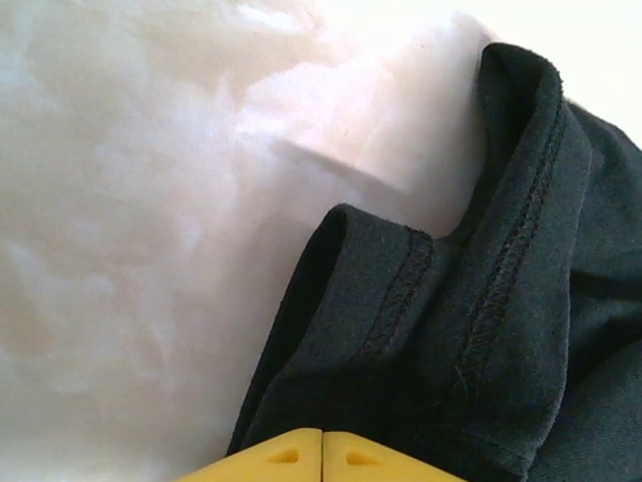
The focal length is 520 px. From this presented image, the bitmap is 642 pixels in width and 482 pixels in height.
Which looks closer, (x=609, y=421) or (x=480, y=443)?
(x=480, y=443)

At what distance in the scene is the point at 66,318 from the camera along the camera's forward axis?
101 millimetres

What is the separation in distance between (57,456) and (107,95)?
0.072 m

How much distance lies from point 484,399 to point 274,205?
65 mm

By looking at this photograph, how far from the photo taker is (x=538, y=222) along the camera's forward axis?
0.132m

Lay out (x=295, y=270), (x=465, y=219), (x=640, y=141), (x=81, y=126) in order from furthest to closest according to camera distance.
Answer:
(x=640, y=141)
(x=465, y=219)
(x=295, y=270)
(x=81, y=126)

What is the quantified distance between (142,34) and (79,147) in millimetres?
28

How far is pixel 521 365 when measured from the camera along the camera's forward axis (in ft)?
0.377

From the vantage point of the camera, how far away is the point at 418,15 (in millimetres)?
151

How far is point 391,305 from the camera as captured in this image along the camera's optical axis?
0.393 ft

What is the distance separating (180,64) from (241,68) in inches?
0.56

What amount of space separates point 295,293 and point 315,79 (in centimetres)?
5.4

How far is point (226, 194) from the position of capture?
11.9cm

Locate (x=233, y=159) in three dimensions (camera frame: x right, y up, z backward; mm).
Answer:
(-20, 19, -120)

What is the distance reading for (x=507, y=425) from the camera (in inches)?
4.31

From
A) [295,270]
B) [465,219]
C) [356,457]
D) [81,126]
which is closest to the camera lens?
[356,457]

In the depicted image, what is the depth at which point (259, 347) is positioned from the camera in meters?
0.122

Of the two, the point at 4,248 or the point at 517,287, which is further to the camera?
the point at 517,287

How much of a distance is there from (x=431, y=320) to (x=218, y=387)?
0.051 m

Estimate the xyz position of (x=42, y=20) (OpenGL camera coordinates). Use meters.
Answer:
(-0.053, 0.042, -0.101)

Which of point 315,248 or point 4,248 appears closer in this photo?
point 4,248

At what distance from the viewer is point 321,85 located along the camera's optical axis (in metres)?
0.133

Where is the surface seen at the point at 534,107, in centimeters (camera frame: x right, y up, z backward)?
(6.2, 3.9, -15.3)
